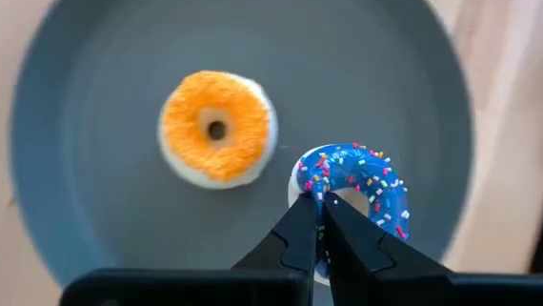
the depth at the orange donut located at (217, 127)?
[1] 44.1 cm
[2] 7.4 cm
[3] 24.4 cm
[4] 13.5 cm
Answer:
4
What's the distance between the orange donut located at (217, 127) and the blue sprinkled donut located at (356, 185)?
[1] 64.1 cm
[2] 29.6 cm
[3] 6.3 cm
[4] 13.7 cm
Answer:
3
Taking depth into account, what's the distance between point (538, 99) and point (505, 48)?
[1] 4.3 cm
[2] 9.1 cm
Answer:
1
